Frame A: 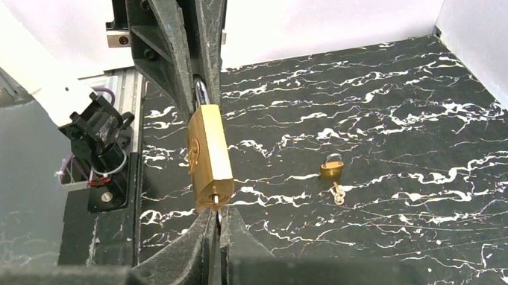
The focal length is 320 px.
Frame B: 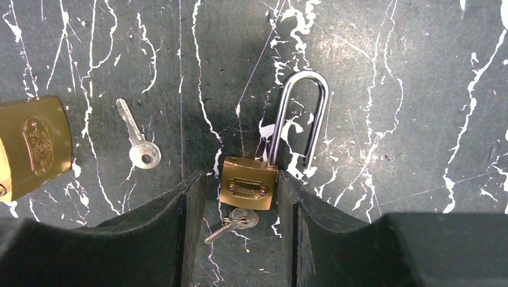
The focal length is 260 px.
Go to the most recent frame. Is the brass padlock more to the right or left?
left

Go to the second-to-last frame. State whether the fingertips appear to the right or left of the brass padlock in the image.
left

